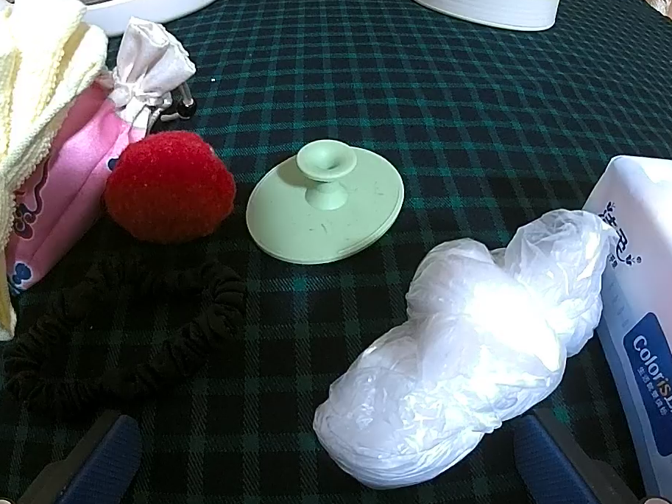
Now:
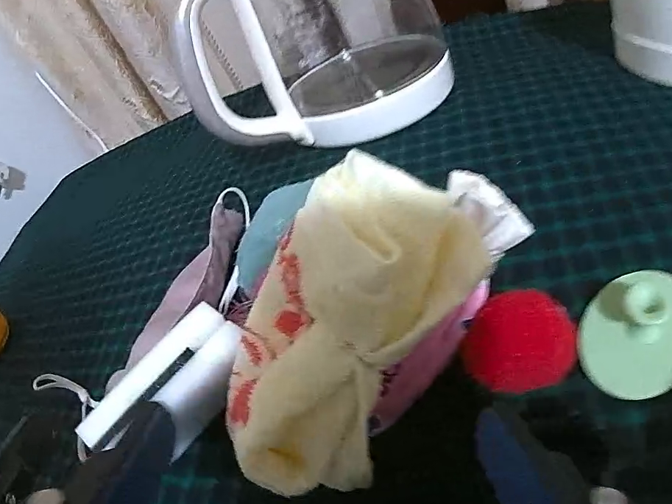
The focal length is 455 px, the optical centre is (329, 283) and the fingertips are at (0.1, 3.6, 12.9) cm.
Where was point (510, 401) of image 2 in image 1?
[162, 257]
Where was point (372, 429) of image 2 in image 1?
[18, 274]
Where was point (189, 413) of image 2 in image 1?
out of view
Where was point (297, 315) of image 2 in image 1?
out of view
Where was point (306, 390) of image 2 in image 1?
out of view
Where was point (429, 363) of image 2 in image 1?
[73, 202]
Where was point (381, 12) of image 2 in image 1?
out of view
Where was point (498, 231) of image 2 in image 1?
[158, 68]
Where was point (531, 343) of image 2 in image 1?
[165, 180]
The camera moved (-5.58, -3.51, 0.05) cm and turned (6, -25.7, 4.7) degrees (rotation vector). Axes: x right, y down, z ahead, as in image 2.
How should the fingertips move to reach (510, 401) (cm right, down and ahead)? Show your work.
In image 1: (162, 257)
Lens distortion: too large to triangulate
Estimated depth: about 15.9 cm
Right of the camera: about 6.9 cm
Down from the camera: about 4.5 cm
From the fingertips = (right, down, depth) - fingertips = (6.9, 4.5, 15.9) - (0.1, 3.6, 12.9) = (6.8, 0.9, 3.0) cm
Between the fingers? no
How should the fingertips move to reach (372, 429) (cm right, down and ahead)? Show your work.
In image 1: (18, 274)
Lens distortion: too large to triangulate
Estimated depth: about 16.9 cm
Right of the camera: about 1.7 cm
Down from the camera: about 5.6 cm
From the fingertips = (right, down, depth) - fingertips = (1.7, 5.6, 16.9) - (0.1, 3.6, 12.9) = (1.6, 2.0, 4.0) cm
Between the fingers? no
